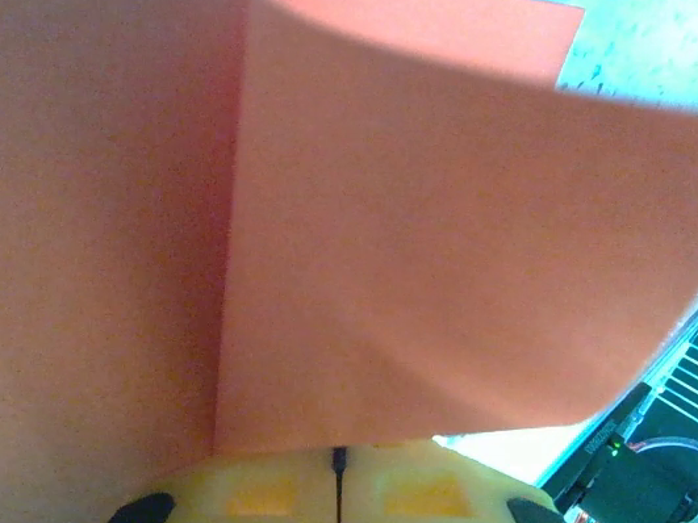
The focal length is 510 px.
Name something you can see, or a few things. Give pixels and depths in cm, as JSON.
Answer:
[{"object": "paper", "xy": [438, 227], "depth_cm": 6.2}]

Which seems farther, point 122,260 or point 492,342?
point 492,342

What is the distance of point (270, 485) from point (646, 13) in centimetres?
10.8

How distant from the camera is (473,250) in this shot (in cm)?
6.3

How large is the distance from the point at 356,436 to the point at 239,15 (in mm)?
59

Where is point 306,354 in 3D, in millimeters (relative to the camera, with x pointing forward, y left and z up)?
(69, 6, -12)

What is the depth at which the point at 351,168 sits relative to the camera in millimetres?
57

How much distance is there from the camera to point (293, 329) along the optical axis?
6.6cm

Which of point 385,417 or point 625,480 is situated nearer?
point 385,417

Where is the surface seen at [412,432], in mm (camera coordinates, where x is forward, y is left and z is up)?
(77, -9, -26)

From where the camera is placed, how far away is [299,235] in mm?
60

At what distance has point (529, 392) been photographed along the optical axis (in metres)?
0.075

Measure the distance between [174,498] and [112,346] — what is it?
2.2cm

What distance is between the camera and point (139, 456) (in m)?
0.064

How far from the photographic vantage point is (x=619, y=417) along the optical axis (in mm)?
441

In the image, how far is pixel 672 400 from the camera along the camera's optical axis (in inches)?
26.50

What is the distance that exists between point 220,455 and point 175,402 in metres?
0.015

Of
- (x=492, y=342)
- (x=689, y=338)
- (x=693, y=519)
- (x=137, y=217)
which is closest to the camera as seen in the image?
(x=137, y=217)
